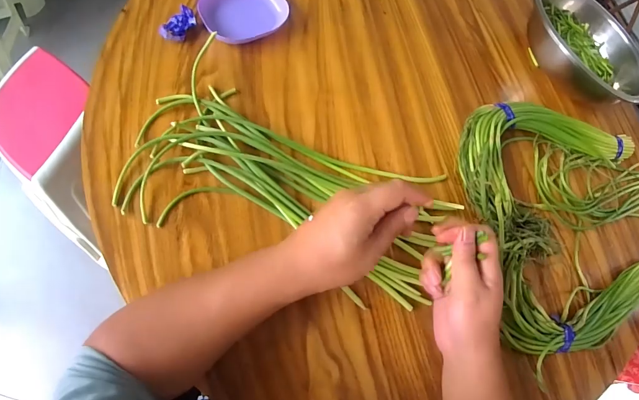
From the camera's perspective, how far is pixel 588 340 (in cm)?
39.8

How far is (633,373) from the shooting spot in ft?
2.129

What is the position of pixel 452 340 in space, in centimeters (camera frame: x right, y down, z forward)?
(11.6, 13.4, 32.5)

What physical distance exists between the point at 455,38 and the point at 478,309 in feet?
1.625

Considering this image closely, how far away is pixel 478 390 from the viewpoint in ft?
1.000

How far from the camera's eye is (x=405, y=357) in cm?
39.0

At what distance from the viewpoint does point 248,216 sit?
42.3 cm

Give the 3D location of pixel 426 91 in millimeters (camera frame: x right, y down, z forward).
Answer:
(157, -162, 539)

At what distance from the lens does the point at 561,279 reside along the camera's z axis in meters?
0.459

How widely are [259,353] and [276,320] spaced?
0.041m

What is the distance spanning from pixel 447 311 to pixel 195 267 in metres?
0.260

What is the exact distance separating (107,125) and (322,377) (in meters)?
0.385

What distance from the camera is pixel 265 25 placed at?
509mm

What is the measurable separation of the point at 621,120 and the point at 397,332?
710 mm

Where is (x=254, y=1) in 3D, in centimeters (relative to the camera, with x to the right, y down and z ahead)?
(-11.5, -29.0, 52.0)

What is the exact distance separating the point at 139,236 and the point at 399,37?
18.93 inches

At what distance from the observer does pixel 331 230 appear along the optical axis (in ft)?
1.041

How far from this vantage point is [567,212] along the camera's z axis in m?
0.501
